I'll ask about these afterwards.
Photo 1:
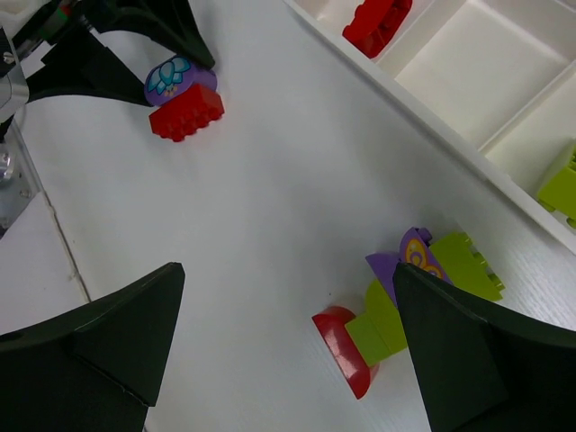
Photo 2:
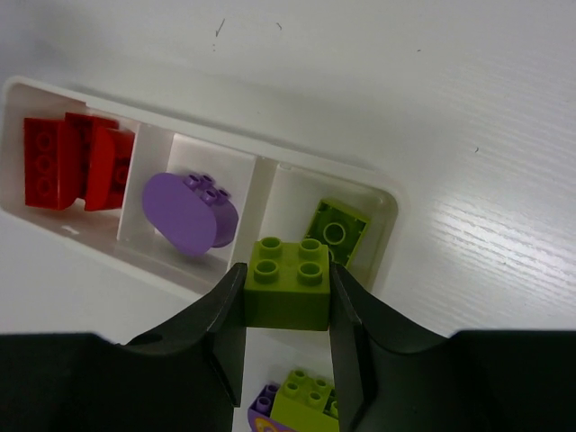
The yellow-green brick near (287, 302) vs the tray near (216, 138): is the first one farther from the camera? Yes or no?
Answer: no
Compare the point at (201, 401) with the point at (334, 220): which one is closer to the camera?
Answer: the point at (201, 401)
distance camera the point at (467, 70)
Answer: ~20.4 centimetres
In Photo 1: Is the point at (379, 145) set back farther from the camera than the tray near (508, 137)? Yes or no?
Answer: yes
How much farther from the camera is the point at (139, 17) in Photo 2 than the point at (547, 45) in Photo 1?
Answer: 4.8 centimetres
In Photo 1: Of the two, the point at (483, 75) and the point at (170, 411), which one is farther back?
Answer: the point at (170, 411)
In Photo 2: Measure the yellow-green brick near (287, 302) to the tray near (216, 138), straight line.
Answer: ~10.6 centimetres
